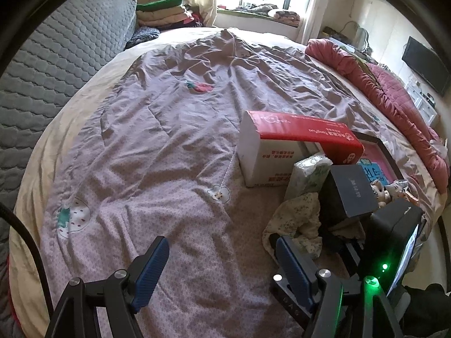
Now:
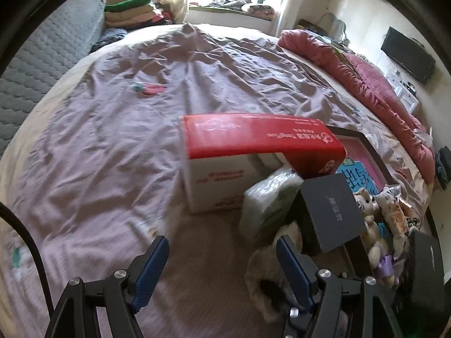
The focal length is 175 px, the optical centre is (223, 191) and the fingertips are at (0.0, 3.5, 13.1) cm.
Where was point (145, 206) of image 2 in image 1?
[209, 178]
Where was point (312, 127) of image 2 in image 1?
[338, 128]
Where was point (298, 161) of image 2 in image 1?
[329, 151]
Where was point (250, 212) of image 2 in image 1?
[297, 177]
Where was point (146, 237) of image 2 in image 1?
[213, 199]
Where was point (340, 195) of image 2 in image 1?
[360, 181]
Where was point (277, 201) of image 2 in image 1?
[314, 175]
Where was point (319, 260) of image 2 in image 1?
[339, 227]
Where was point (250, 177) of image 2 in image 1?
[297, 157]
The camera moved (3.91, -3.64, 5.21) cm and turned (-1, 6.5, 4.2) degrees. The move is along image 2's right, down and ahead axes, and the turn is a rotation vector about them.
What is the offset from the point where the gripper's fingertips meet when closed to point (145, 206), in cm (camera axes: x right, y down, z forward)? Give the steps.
Same point in image 1: (209, 178)
Lens distortion: too large to triangulate
Depth ≈ 17.7 cm
Right of the camera ≈ -8.6 cm
Down from the camera ≈ 1.6 cm
From the fingertips = (right, down, depth) - fingertips = (-8.6, 1.6, 17.7) - (0.0, 3.5, 13.1) = (-8.6, -1.9, 4.6) cm
Between the fingers? no
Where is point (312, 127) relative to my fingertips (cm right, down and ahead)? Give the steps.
Same point in image 1: (338, 128)
Lens distortion: too large to triangulate
Depth ≈ 17.4 cm
Right of the camera ≈ 10.2 cm
Down from the camera ≈ -7.5 cm
From the fingertips = (right, down, depth) - fingertips = (10.2, -7.5, 17.4) - (0.0, 3.5, 13.1) = (10.2, -11.0, 4.3) cm
Between the fingers? no
